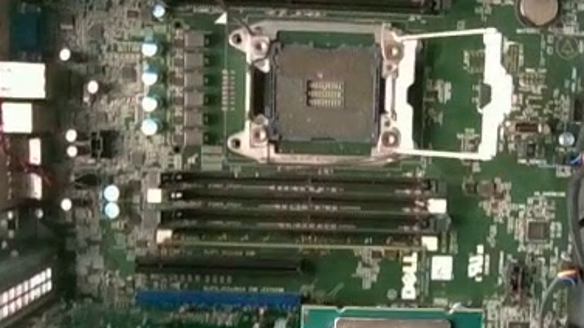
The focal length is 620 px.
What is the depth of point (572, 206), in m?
0.335
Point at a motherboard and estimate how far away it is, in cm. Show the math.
Position in the image: (313, 113)
Endpoints: (54, 178), (565, 185)
Size in the image = √((565 - 54)² + (185 - 178)²) = 511 px
True size ≈ 28.2 cm
Distance from the camera = focal length · true size / size in the image = 620 · 28.2 / 511 = 34.2 cm
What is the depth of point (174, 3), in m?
0.327
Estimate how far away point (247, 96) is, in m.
0.327
